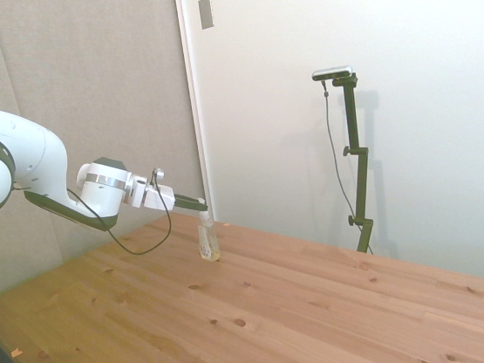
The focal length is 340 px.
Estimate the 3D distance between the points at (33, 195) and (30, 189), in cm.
1.2
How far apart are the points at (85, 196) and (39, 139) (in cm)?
23.2
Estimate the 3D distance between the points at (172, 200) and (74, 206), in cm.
23.9
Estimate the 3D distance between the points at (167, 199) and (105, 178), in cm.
16.1
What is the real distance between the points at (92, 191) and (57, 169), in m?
0.162
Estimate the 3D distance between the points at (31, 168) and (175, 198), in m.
0.396
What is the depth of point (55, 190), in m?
0.668
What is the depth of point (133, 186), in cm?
91.2
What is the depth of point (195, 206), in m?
0.961
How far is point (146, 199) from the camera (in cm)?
88.0
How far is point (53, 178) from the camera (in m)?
0.652
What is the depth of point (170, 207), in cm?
88.4
